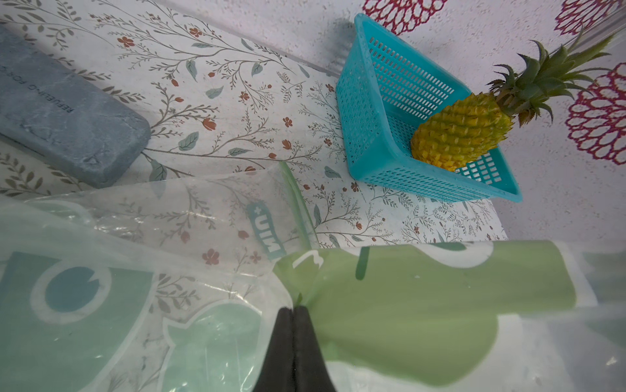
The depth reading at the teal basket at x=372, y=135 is 285 mm.
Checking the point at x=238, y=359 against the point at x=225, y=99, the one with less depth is the point at x=238, y=359.
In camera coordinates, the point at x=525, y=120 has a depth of 353 mm.
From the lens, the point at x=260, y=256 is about 233 mm away.
